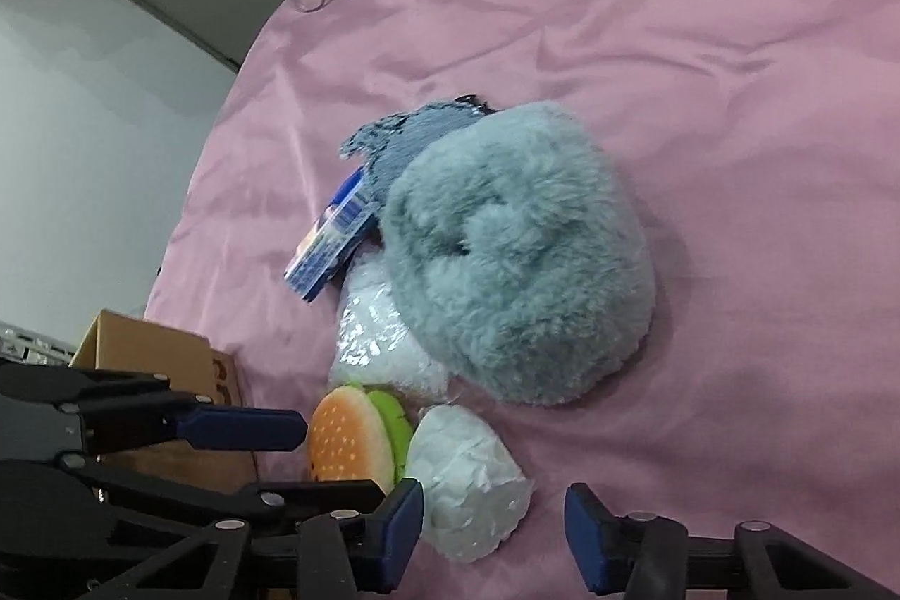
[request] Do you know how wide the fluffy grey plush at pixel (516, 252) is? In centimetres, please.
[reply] About 7.4 cm
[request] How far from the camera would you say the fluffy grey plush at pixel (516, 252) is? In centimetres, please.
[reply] About 13.1 cm
